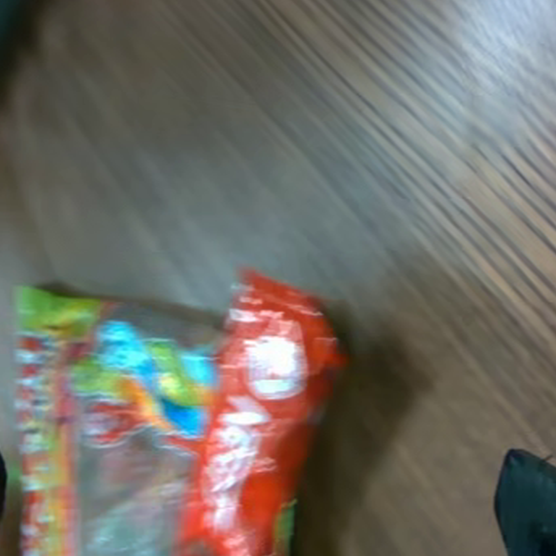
Q1. How far is the candy bag at (278, 358) beyond where the jaws currently end, along the gripper axis, in metres? Number only.
A1. 0.034

Q2. What lateral correction lines the TCP up with the candy bag at (278, 358), in metres? Number only. Use signs: + is right.
A2. 0.007

Q3. Vertical misalignment, gripper frame, to the candy bag at (278, 358): how much and which way, in metres? Number only. Positive means up.
A3. 0.003

